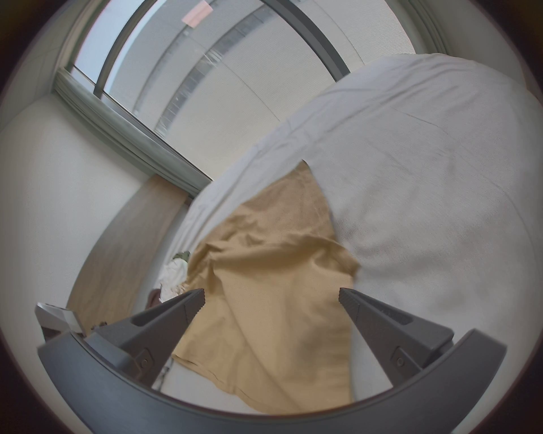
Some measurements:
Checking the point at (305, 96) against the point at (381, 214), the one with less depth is the point at (381, 214).
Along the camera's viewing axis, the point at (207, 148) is 113.1 cm out.
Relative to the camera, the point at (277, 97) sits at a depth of 86.6 cm.
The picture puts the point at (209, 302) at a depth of 27.4 cm.
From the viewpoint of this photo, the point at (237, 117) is 96.9 cm away.
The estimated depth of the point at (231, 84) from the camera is 80.9 cm.
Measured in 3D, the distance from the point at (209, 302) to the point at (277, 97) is 121.9 cm.
